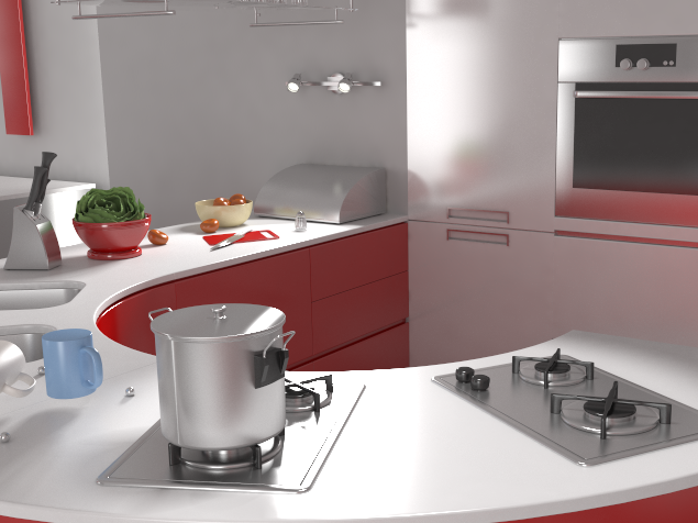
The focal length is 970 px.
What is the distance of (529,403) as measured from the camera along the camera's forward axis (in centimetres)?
159

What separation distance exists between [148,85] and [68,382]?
2.93 metres

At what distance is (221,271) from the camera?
2884mm

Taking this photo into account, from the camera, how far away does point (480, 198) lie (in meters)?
3.49

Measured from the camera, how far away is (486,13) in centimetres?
335

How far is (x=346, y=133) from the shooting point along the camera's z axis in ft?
12.4

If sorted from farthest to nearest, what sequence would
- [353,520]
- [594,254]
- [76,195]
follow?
[76,195], [594,254], [353,520]

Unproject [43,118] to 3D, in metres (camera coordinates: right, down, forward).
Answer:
(-1.57, -0.74, 5.16)

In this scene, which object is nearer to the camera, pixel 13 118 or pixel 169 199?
pixel 169 199

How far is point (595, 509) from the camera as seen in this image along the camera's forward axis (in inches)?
49.7

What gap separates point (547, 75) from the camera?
3254 millimetres

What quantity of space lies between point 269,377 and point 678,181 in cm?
210

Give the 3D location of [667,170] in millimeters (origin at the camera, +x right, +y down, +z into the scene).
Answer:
(1020, -291, 3070)

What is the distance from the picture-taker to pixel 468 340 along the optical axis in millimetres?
3617

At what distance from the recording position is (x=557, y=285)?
3364 mm

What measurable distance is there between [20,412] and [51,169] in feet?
12.4

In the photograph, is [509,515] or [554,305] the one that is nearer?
[509,515]

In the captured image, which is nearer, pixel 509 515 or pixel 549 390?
pixel 509 515

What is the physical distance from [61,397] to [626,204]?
211cm

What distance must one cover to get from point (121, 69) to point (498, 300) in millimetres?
2076

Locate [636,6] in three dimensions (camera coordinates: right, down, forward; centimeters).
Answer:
(91, -81, 304)

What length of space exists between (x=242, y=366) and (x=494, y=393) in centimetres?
51

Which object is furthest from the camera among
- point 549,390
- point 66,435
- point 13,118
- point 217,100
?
point 13,118
